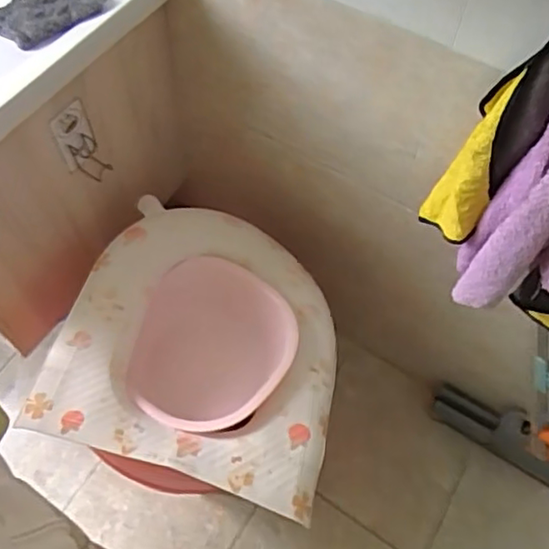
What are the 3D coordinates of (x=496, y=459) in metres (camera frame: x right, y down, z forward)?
(0.411, 0.333, 1.200)

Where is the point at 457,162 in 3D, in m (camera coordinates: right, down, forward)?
(0.201, -0.124, 0.659)

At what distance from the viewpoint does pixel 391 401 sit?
1238 mm

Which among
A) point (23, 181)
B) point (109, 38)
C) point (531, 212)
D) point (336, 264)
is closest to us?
point (531, 212)

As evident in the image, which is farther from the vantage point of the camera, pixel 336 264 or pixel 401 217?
pixel 336 264

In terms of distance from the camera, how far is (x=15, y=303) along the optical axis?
2.914ft

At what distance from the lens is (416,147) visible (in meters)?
0.748

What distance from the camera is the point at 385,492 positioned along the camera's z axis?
1.200m

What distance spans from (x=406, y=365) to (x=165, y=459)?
0.623 metres

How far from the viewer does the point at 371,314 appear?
1.204 metres

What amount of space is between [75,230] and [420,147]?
1.719 ft

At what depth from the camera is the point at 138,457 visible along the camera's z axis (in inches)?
29.59

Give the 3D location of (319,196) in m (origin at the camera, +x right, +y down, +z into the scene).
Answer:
(0.074, -0.130, 0.988)

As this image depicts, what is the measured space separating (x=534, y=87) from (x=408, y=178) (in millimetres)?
290

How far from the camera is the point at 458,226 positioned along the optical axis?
0.706 meters

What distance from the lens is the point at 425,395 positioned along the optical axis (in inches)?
48.54

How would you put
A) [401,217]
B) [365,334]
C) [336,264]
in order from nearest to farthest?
[401,217]
[336,264]
[365,334]

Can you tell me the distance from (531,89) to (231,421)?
0.530 metres

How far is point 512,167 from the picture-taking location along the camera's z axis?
24.52 inches

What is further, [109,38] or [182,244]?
[182,244]

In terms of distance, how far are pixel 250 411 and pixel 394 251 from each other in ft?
1.136

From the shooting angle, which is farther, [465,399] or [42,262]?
[465,399]

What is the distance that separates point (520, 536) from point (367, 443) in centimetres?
29.5
